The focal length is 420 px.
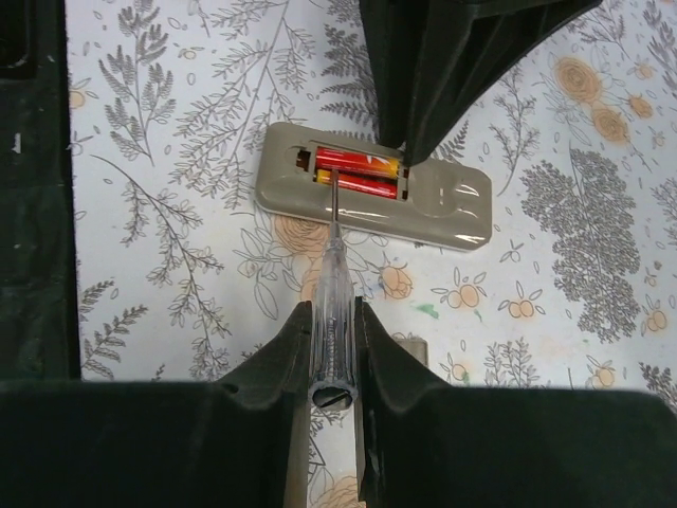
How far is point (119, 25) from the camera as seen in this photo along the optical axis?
0.765 ft

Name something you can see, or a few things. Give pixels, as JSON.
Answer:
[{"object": "clear-handled thin metal screwdriver", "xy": [330, 280]}]

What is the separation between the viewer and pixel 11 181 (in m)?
0.20

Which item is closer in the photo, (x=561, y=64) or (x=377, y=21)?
(x=377, y=21)

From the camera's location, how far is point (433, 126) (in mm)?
208

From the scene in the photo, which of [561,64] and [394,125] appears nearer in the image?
[394,125]

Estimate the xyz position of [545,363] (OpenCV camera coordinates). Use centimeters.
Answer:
(11.6, 5.9, 23.2)

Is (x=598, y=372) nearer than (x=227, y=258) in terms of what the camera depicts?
No

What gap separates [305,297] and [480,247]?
109 millimetres

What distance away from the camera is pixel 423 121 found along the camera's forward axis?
202mm

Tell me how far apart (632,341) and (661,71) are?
0.23 m

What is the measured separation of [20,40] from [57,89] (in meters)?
0.03

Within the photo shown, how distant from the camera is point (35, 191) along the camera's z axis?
201mm

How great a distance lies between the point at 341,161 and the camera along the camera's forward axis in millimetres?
214

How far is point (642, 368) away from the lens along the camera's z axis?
0.25m

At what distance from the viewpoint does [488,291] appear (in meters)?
0.24

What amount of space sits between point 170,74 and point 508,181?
8.33 inches

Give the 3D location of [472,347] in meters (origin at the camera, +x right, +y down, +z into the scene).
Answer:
(0.072, 0.048, 0.225)
